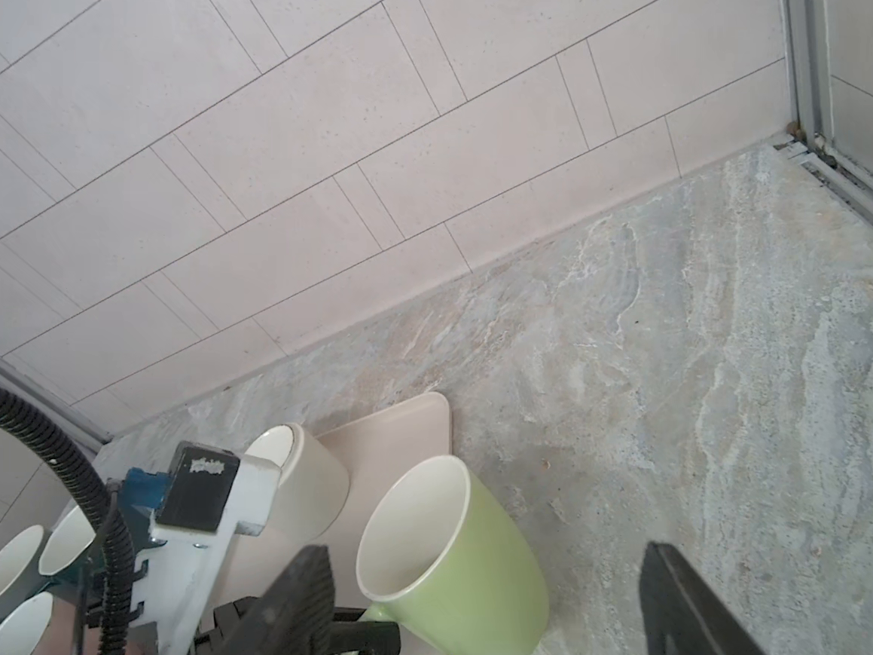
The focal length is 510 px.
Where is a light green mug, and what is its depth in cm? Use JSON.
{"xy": [446, 567], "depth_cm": 25.7}
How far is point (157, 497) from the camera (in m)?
0.219
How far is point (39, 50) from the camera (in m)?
0.556
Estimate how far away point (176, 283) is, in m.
0.737
